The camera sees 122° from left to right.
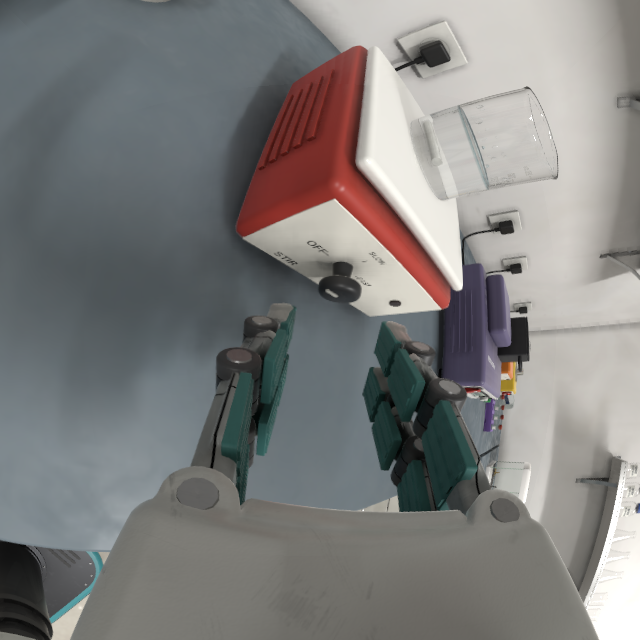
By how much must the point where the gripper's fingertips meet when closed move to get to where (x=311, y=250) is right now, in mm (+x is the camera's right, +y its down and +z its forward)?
(-11, -68, 38)

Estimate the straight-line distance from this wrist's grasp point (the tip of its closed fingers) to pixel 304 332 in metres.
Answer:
0.095

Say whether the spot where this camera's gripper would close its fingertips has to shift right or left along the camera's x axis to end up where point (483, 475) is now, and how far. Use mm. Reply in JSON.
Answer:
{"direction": "right", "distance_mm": 37}

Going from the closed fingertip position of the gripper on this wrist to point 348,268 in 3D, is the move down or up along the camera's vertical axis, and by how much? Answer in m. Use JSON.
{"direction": "up", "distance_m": 0.058}

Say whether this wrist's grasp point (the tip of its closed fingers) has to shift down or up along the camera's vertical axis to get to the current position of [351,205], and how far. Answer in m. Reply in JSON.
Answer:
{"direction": "up", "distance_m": 0.081}

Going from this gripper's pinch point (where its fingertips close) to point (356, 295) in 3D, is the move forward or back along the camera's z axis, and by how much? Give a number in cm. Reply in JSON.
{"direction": "forward", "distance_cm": 3.9}

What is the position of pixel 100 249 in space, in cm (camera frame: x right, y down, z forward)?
(-11.4, -3.6, 12.4)

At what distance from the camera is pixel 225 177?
0.188 meters

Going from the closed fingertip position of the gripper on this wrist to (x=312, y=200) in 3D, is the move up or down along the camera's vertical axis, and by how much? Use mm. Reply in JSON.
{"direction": "up", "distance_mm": 84}

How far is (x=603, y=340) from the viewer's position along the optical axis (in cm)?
108.6

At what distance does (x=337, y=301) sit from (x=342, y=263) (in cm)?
2.6

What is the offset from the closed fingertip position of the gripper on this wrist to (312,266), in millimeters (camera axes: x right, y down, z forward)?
(-11, -62, 59)

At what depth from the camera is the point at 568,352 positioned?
121.2 cm

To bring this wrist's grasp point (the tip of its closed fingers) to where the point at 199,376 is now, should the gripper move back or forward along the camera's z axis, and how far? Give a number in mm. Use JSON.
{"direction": "forward", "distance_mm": 19}

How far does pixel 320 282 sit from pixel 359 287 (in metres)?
0.024

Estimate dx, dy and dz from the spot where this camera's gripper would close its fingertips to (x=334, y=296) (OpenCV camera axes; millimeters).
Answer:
(3, -40, 42)

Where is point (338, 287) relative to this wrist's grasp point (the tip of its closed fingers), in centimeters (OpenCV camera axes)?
(0.5, -4.5, 3.2)

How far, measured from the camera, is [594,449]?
0.958 m

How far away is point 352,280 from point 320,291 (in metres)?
0.022

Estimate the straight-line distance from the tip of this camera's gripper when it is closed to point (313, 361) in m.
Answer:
0.098
